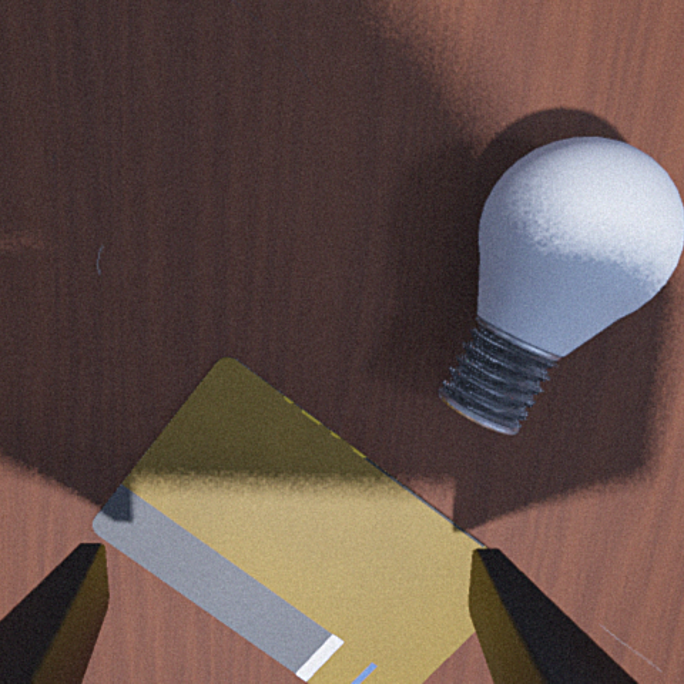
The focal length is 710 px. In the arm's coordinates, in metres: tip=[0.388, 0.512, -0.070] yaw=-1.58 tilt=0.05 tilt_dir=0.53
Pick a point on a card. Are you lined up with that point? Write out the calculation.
Card: pixel (294, 537)
Spot straight below the gripper: (289, 520)
Gap right in the picture ~ 0.001 m
Gap up in the picture ~ -0.004 m
Picture right, in the arm's axes = (cos(yaw), sin(yaw)) = (cos(-1.58), sin(-1.58)) = (-0.009, -1.000)
Picture up, in the arm's axes = (-sin(yaw), cos(yaw)) = (1.000, -0.009)
Move = gap right * picture right + gap up * picture up = 0.001 * (-0.009, -1.000) + (-0.004) * (1.000, -0.009) = (-0.004, -0.001) m
Goal = tip + move = (0.388, 0.512) + (-0.004, -0.001) = (0.384, 0.511) m
Distance to move = sqrt((-0.004)**2 + (-0.001)**2) = 0.004 m
Lined up (within 0.02 m)? 0.004 < 0.02, so yes
